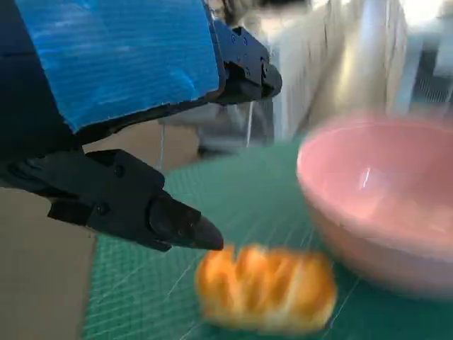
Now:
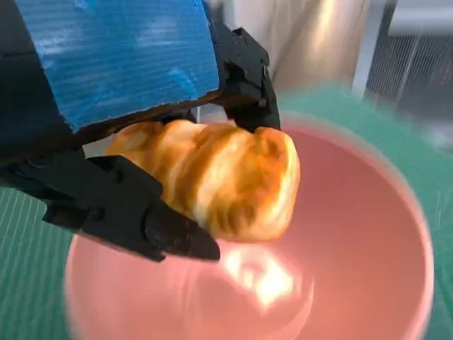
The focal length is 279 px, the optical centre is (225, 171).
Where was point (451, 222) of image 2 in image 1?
out of view
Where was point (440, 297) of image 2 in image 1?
out of view
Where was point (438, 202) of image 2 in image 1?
out of view
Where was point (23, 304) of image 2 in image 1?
hidden
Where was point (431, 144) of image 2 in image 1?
out of view
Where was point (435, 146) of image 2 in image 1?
out of view
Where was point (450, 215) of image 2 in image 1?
out of view
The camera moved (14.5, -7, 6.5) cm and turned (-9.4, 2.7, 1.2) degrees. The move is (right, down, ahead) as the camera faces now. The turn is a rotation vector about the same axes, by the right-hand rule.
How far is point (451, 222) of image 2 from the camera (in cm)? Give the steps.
In image 1: out of view, so can't triangulate
Estimated depth ≈ 24.3 cm
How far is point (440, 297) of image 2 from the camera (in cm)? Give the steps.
In image 1: out of view, so can't triangulate
Estimated depth ≈ 20.0 cm
